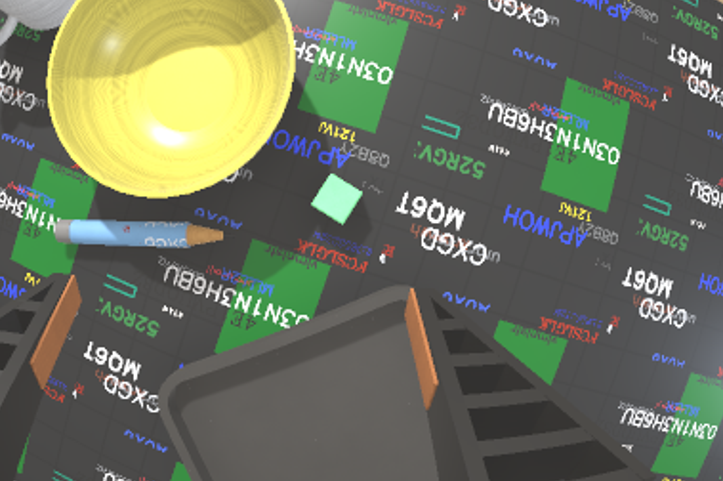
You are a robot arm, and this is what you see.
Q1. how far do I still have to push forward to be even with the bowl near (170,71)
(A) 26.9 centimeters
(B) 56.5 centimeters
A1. (A)

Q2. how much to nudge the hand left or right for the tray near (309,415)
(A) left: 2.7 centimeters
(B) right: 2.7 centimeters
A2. (B)

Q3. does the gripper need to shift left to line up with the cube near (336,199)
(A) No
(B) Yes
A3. (A)

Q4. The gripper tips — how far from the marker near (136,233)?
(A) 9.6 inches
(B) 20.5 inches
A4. (A)

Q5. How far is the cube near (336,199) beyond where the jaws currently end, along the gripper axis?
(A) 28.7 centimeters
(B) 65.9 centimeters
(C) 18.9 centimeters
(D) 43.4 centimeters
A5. (C)

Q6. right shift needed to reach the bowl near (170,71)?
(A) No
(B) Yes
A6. (A)

